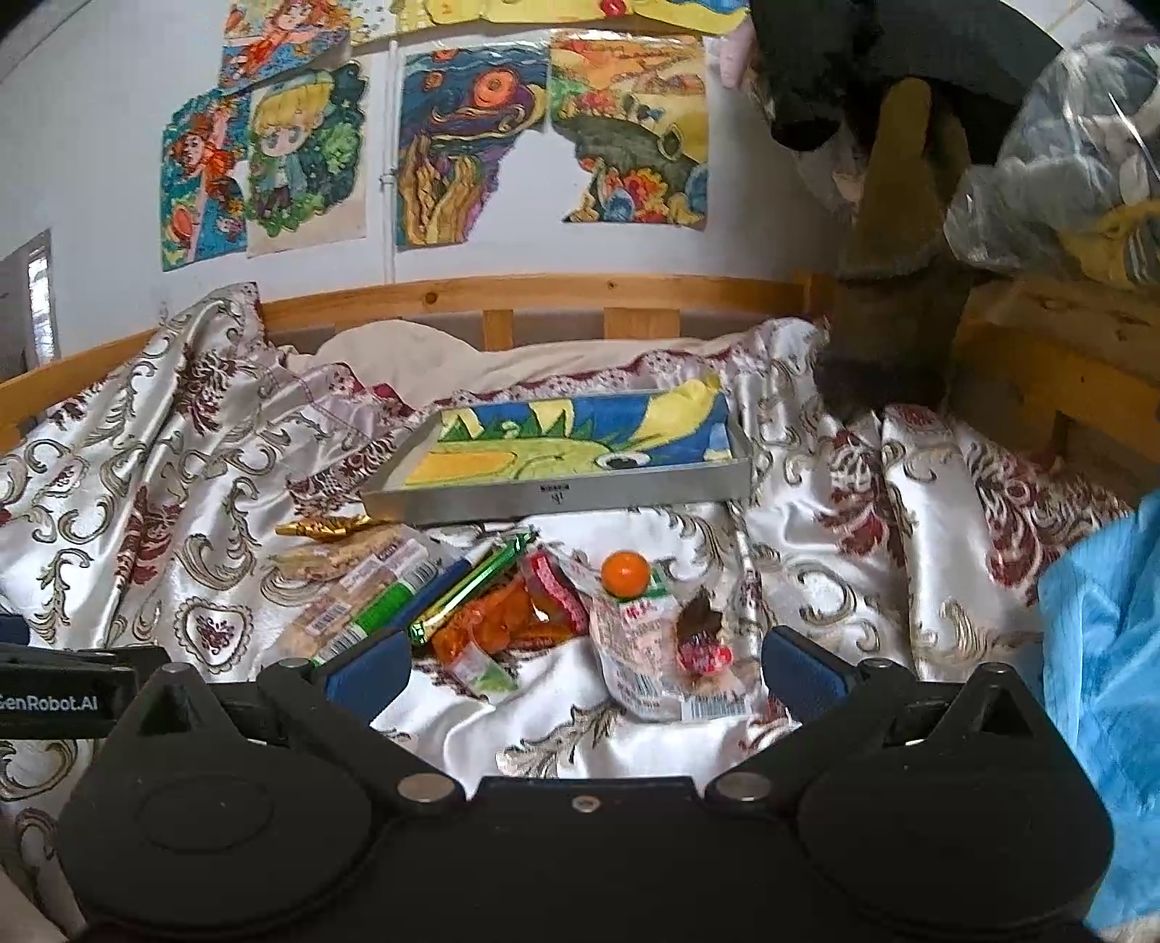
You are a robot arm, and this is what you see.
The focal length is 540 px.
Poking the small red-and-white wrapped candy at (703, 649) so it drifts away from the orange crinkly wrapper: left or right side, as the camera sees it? Left
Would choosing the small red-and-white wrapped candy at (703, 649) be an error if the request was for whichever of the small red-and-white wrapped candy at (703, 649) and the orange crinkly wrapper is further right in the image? No
